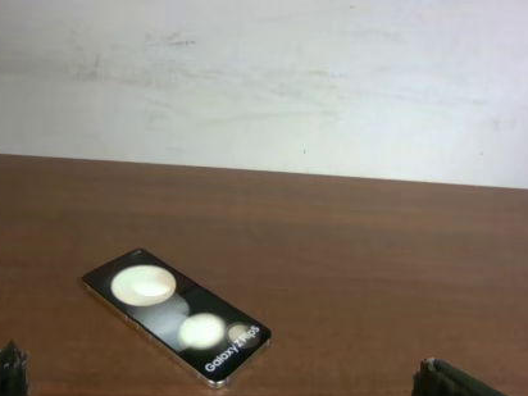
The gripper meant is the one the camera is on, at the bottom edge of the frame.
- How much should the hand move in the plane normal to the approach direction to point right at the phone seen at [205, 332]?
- left by 0.017 m, then down by 0.146 m
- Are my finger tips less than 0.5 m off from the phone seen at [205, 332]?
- yes
